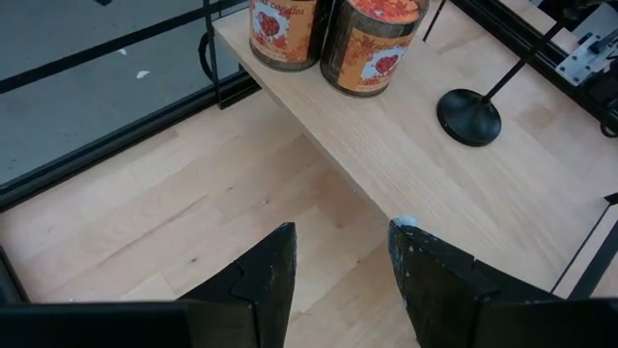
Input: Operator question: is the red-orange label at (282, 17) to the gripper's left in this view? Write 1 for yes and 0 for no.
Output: 1
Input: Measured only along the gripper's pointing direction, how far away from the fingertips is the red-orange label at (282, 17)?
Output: 194 millimetres
